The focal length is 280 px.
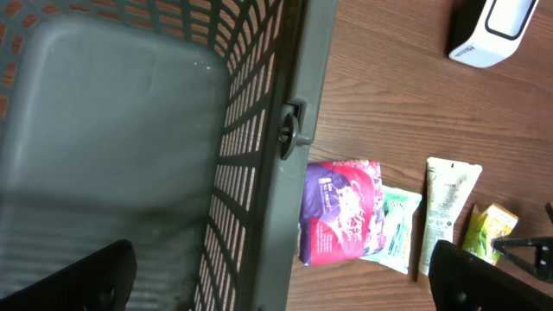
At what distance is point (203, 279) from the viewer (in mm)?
320

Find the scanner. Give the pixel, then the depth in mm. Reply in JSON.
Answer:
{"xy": [487, 30], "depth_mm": 434}

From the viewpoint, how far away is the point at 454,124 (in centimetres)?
48.8

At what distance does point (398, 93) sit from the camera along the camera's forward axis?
0.465 meters

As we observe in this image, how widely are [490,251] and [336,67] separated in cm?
39.4

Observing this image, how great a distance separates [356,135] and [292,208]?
33.5 cm

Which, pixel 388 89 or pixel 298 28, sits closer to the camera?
pixel 298 28

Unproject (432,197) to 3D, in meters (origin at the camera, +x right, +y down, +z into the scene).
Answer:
(0.248, 0.066, 0.448)

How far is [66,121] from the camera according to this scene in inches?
13.55

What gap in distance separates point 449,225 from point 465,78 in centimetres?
26.5

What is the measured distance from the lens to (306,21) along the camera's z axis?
0.432ft

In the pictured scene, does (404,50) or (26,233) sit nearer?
(26,233)

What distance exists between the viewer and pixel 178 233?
14.59 inches

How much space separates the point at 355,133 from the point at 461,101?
21.8cm

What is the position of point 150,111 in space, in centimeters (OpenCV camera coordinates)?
(-16.7, -5.9, 36.7)

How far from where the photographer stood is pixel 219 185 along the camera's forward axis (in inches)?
12.30

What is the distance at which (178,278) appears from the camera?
1.212 feet

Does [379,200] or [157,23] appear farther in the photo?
[379,200]
